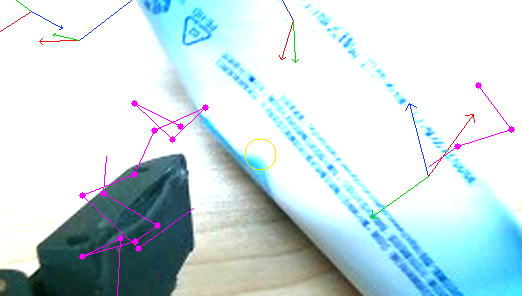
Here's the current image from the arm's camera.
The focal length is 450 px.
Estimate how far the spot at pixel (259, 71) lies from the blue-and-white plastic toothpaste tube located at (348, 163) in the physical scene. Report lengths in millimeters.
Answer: 32 mm
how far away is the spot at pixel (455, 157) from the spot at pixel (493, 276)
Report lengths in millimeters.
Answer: 28 mm
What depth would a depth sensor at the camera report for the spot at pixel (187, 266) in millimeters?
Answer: 130 mm
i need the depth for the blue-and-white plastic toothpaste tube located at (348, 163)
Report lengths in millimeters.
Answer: 105 mm
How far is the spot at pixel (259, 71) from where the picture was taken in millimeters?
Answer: 113 mm
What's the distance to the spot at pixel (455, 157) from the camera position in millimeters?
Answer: 101 mm
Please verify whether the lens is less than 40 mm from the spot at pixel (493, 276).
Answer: no
